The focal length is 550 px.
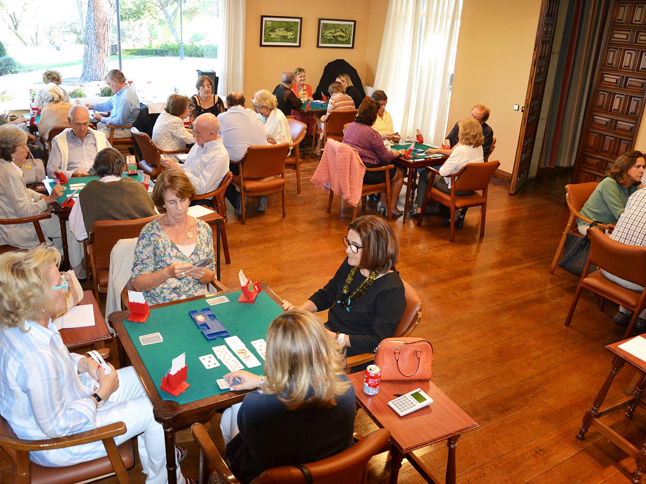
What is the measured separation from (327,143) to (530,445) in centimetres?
371

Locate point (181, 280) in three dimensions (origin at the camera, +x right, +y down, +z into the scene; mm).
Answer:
(-829, 225, 3168)

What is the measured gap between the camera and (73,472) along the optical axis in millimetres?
2095

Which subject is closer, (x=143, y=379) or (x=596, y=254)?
(x=143, y=379)

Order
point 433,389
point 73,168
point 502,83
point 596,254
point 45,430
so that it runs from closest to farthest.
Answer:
1. point 45,430
2. point 433,389
3. point 596,254
4. point 73,168
5. point 502,83

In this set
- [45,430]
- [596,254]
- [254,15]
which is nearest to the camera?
[45,430]

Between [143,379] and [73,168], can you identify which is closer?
[143,379]

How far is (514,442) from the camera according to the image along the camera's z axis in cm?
315

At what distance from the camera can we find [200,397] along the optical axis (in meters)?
2.17

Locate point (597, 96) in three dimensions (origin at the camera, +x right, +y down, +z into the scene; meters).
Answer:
(3.72, -1.98, 7.46)

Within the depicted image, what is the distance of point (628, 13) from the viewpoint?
22.5ft

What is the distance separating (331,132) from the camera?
809cm

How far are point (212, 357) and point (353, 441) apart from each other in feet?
2.43

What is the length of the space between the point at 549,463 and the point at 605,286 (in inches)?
62.9

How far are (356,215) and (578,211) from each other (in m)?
2.38

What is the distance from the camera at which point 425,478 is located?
2647 mm

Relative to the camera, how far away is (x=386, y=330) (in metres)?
2.69

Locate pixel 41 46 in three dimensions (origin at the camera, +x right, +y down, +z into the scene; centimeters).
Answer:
(-411, -286, 790)

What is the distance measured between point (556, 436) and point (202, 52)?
8.17 metres

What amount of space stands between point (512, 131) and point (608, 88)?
1.28 m

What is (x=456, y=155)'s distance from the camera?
5637mm

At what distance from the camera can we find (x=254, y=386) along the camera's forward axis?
2.22 m

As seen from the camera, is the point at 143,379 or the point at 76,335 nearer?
the point at 143,379
